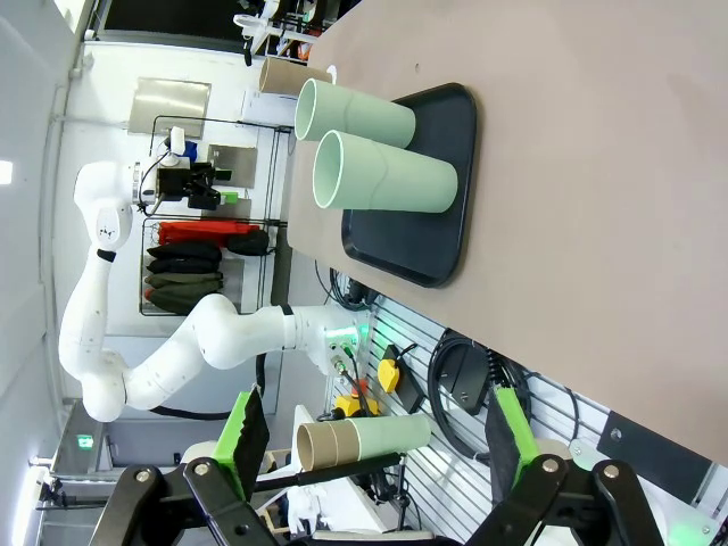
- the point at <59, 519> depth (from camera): 108 inches
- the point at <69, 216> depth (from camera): 134 inches
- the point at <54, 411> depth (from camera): 145 inches
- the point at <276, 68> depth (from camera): 32 inches
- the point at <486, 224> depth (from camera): 17 inches
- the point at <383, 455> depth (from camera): 28 inches
